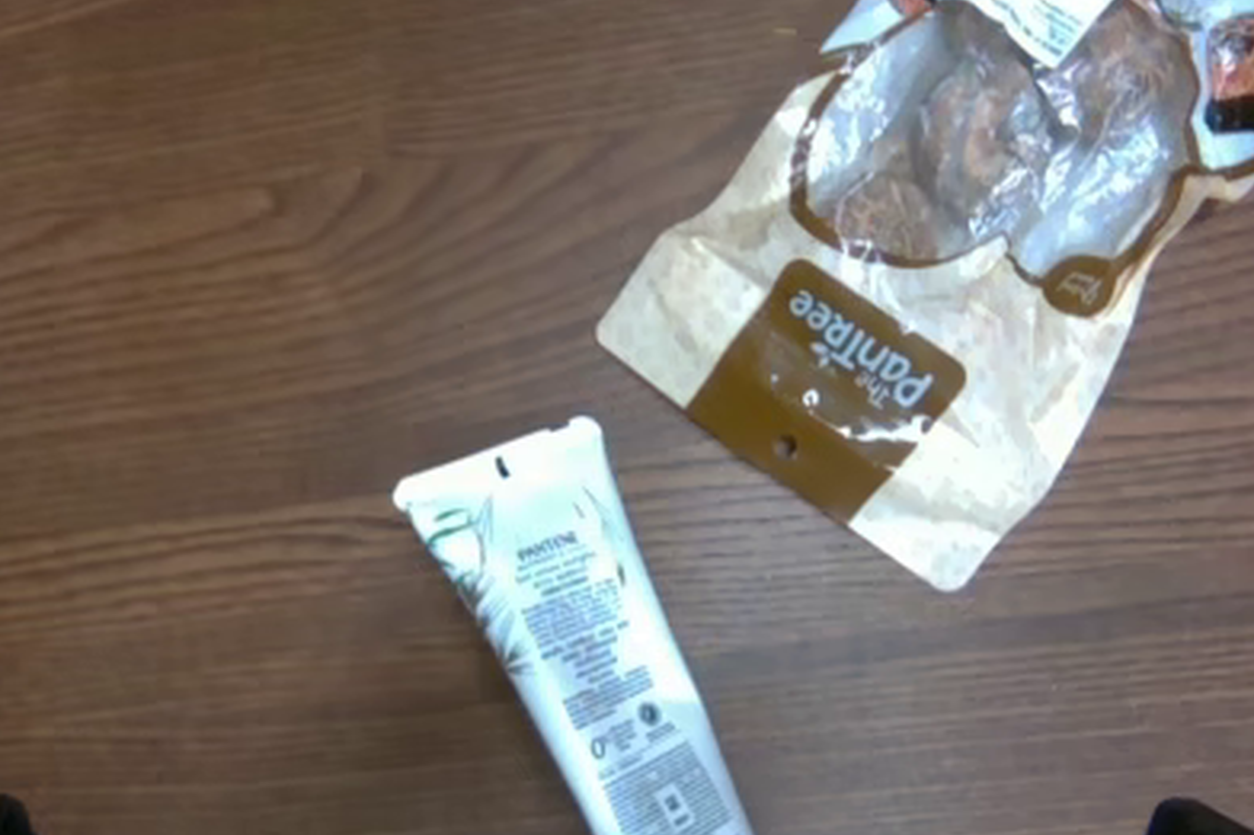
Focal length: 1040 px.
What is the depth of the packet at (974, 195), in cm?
36.3
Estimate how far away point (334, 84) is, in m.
0.398
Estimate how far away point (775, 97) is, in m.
0.382
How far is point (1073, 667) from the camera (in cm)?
35.4
